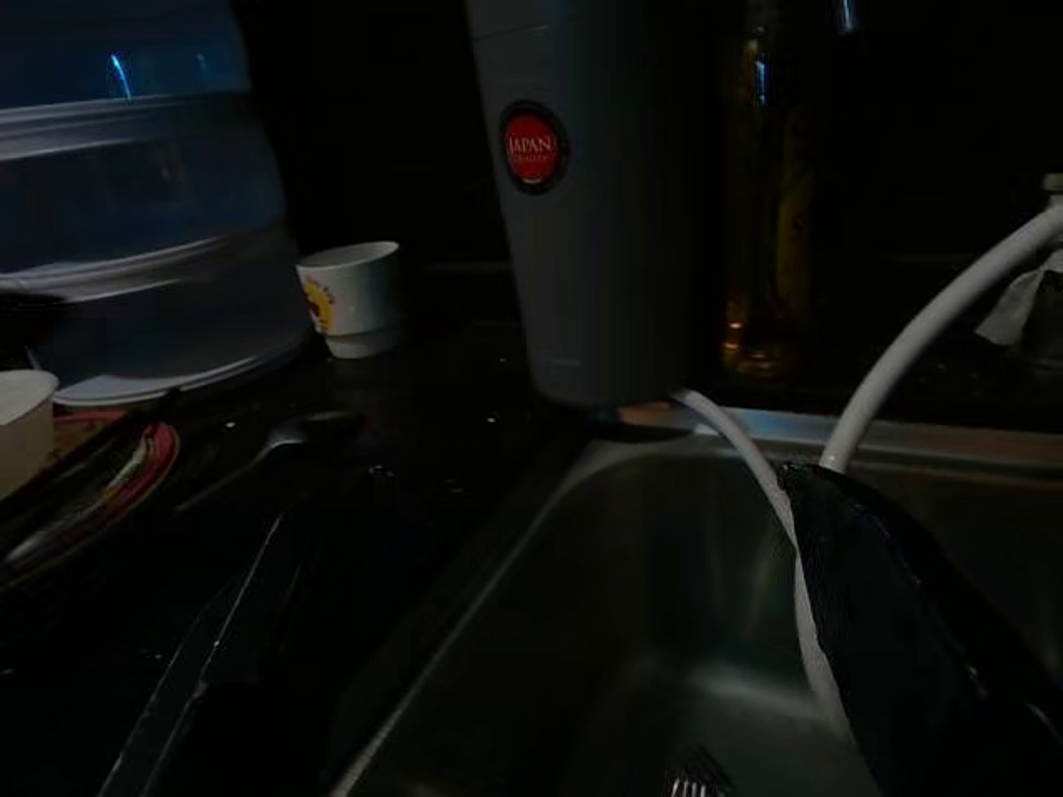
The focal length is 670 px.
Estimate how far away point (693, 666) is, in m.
0.464
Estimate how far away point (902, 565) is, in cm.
7.6
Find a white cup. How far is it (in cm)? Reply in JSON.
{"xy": [349, 281], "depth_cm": 53.7}
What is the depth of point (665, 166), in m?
0.360
